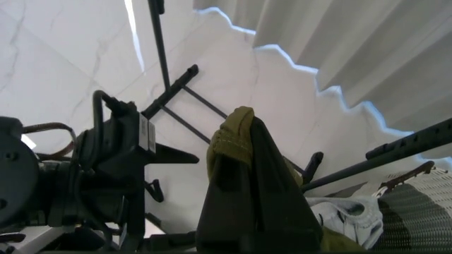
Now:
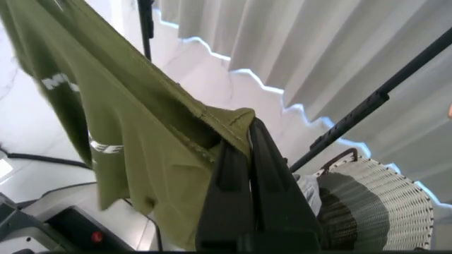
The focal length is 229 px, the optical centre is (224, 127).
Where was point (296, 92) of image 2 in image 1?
[336, 73]
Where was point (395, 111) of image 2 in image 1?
out of view
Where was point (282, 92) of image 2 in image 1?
[317, 71]
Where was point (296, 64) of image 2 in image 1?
[338, 39]
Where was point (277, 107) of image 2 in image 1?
[311, 90]
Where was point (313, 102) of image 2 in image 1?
[356, 85]
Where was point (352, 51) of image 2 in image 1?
[419, 22]
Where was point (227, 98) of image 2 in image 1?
[251, 80]
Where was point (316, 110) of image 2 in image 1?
[358, 95]
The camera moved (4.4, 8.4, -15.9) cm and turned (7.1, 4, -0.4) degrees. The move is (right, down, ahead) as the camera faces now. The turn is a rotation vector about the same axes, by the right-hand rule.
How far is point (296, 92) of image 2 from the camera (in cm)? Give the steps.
Match in image 1: (336, 73)
Lens distortion: small
With the camera's turn undone = (336, 73) rotated by (-7.1, -4, 0.4) degrees = (315, 104)
Shift in x = 315 - 296 = 19 px
Pixels from centre = 315 - 224 = 91 px
Depth = (focal length · move right - pixels from centre · move ahead) / shift = (229 · 4.4 - 91 · (-15.9)) / 19 = (1007.6 - (-1446.9)) / 19 = 2454.5 / 19 = 129.2 cm
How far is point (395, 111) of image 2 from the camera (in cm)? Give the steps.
Match in image 1: out of view, so can't triangulate
Depth ≈ 108.1 cm
